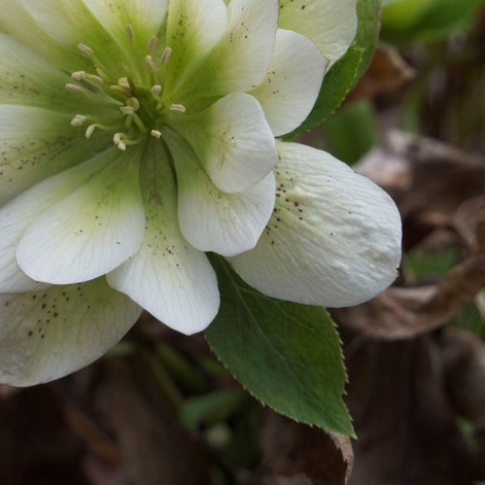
Where along the depth axis is the flower center at (124,98), counting from the camera?
Options: 2.8 cm | 5.4 cm | 10.2 cm | 19.3 cm
19.3 cm
How far does the dried brown leaf at (382,74) lie from the point of view of this shot?
Options: 21.8 cm | 10.2 cm
21.8 cm
Along the viewing direction, how far away is the withered leaf at (456,282)?
Options: 20.1 cm | 166.3 cm | 82.2 cm | 40.7 cm
20.1 cm
